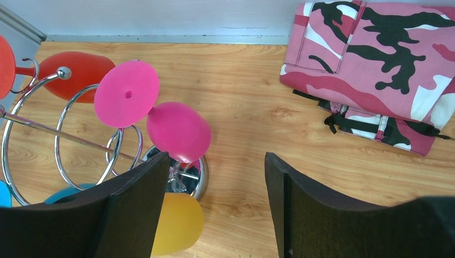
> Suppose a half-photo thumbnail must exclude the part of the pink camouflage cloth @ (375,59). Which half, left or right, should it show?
Left
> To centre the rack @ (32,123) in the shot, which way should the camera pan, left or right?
Left
